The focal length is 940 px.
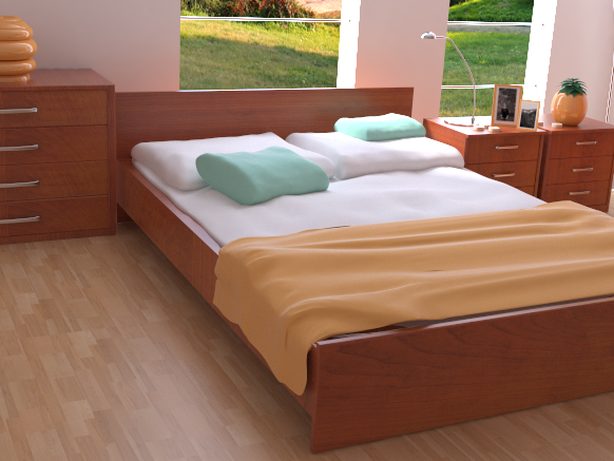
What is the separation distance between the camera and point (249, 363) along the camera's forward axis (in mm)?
2799

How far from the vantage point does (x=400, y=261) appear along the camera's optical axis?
2.74 meters

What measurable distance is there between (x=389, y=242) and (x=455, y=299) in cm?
42

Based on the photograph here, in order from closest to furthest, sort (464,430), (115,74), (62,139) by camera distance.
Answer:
(464,430) < (62,139) < (115,74)

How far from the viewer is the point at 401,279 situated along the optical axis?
8.54 feet

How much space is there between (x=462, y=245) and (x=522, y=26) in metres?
4.39

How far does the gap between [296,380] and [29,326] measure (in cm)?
106

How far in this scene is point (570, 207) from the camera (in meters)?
3.38

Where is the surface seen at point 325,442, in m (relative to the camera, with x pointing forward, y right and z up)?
(2.34, 0.05, -0.53)

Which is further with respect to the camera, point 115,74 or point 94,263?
point 115,74

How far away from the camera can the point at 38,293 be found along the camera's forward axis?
3231mm

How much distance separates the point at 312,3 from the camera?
6.54 metres

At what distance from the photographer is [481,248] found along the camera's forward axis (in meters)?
2.87

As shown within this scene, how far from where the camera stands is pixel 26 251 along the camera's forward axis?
3627mm

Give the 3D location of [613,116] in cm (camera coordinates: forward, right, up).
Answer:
(528, 175, 65)

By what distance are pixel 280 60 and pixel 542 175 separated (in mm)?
2752

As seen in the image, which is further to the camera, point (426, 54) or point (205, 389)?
point (426, 54)

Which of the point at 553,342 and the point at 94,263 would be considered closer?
the point at 553,342

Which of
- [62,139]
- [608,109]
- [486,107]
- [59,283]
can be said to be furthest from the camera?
[486,107]

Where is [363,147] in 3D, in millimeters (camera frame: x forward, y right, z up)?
(3866, 234, 346)

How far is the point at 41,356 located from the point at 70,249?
3.13ft

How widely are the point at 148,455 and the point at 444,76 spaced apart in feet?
16.7

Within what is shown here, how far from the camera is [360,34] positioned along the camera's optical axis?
4.52 metres
